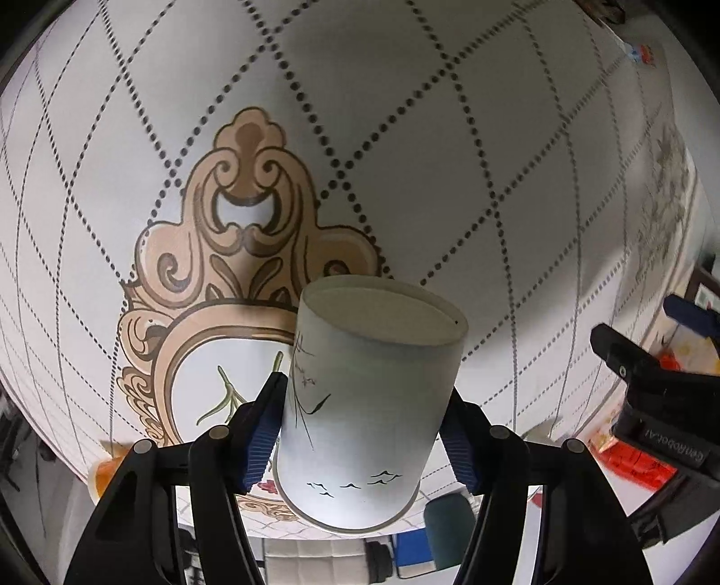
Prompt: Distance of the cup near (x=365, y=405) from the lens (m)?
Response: about 0.069 meters

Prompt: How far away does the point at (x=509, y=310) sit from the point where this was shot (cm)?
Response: about 11.8 centimeters

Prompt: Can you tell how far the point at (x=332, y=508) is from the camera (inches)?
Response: about 3.1 inches

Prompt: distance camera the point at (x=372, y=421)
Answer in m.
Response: about 0.070 meters

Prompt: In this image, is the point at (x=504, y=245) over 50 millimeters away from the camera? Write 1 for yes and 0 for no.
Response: 1

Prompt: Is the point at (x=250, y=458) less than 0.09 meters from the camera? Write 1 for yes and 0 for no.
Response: 1

